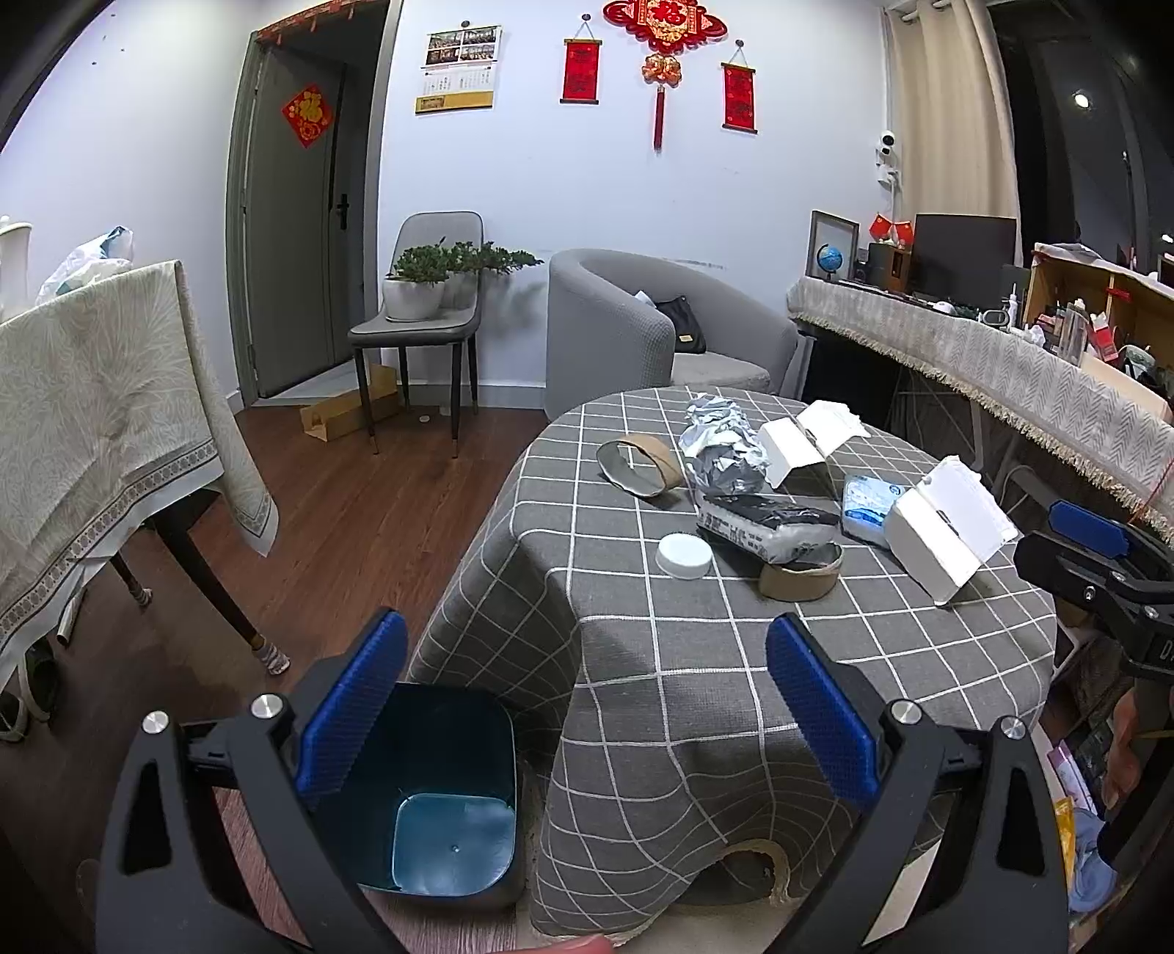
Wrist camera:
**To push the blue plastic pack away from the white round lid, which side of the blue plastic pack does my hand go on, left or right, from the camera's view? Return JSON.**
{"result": "left"}

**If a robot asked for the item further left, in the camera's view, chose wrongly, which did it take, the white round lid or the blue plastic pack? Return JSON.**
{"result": "the blue plastic pack"}

